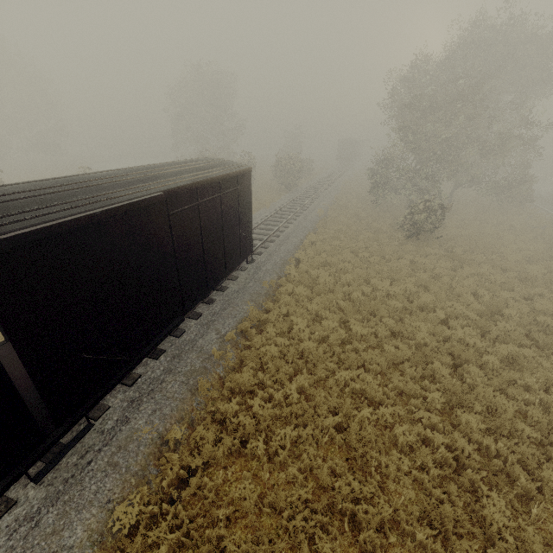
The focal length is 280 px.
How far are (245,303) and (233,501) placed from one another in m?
6.58

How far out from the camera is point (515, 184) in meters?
25.2

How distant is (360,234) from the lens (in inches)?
773

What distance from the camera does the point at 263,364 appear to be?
29.0 ft

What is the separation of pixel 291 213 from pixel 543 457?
771 inches

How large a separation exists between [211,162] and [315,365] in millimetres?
7869

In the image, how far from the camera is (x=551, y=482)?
586cm

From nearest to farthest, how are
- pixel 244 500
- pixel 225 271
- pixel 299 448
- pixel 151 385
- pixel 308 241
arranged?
pixel 244 500, pixel 299 448, pixel 151 385, pixel 225 271, pixel 308 241

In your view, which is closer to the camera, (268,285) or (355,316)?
(355,316)

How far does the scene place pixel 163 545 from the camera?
189 inches

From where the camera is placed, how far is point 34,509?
5004 mm

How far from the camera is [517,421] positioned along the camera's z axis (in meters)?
6.98

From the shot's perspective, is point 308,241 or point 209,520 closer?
point 209,520

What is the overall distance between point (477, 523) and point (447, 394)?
327 cm

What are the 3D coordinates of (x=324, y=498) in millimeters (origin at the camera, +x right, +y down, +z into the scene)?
(957, 4424, 5520)

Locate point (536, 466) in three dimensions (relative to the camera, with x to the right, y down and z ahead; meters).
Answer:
(5.74, 4.20, 6.12)

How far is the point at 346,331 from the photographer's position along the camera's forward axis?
35.1 feet

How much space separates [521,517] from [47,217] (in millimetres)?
10369

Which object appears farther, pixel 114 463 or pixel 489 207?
pixel 489 207

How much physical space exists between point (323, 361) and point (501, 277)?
1116 cm

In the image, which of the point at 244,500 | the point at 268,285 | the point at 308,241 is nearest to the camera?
the point at 244,500

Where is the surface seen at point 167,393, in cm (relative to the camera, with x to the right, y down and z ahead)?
(-291, 312, 736)

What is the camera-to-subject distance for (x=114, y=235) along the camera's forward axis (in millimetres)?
5445
